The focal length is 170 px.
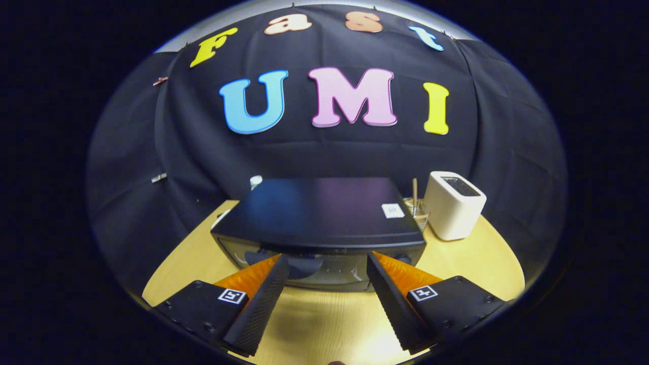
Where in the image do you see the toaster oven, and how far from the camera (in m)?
[319,223], 0.238 m

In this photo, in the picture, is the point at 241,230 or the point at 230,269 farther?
the point at 230,269

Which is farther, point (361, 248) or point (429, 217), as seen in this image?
point (429, 217)

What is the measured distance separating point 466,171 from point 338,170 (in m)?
0.81

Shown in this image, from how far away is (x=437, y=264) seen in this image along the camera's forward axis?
298 millimetres

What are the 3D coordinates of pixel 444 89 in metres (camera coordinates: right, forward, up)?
(0.604, 0.540, 0.592)

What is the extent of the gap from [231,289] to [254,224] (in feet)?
0.57

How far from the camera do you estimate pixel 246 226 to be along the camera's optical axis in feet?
0.77

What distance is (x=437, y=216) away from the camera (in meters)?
0.42

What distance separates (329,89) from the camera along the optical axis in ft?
1.91

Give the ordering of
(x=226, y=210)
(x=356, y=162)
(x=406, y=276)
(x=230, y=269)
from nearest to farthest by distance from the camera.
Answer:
(x=406, y=276) < (x=230, y=269) < (x=226, y=210) < (x=356, y=162)

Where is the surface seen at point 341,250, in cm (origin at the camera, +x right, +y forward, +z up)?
(1.6, 19.3, -8.7)

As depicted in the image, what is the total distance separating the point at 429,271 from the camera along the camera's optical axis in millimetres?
285

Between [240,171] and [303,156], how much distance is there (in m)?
0.34

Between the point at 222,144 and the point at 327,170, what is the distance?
0.54 meters

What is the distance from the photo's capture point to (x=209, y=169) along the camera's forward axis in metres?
0.67

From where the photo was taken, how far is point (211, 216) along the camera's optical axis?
538 millimetres

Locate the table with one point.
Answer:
[325, 314]

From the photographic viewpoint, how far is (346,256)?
0.649 feet
